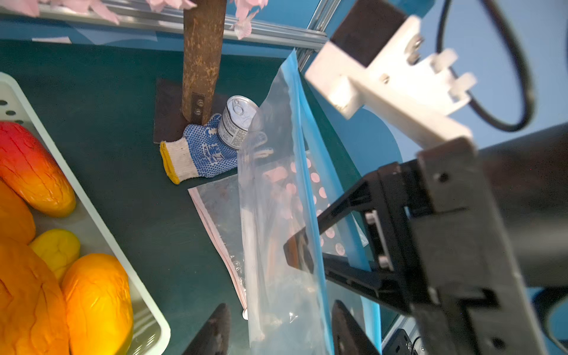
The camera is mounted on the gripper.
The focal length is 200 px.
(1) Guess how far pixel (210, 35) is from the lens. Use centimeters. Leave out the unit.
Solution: 24.7
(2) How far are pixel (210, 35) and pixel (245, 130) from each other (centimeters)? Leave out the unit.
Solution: 13.3
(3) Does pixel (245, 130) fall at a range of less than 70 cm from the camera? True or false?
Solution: True
